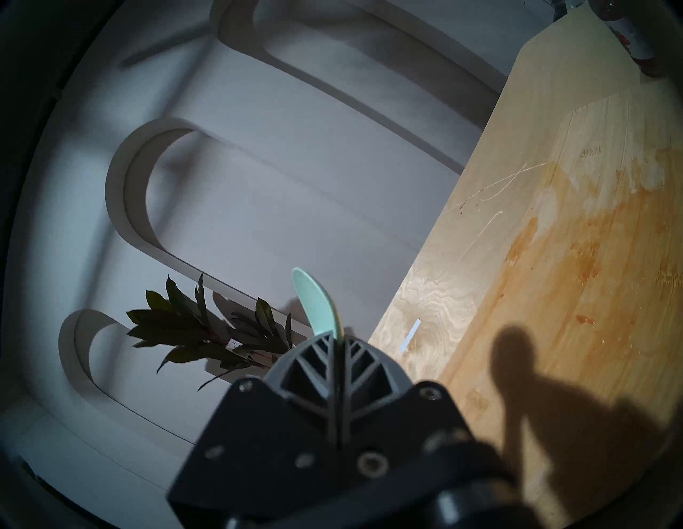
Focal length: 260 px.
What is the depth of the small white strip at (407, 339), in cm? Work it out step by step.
Physical size ≈ 4.5 cm
Opposite edges: (400, 352), (419, 319)
Size in the image = √((419 - 400)² + (352 - 319)²) = 38 px
Depth = focal length · physical size / size in the image = 260 · 4.5 / 38 = 30.8 cm
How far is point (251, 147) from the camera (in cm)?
138.7
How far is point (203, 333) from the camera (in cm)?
131.2
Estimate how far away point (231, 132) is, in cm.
136.7
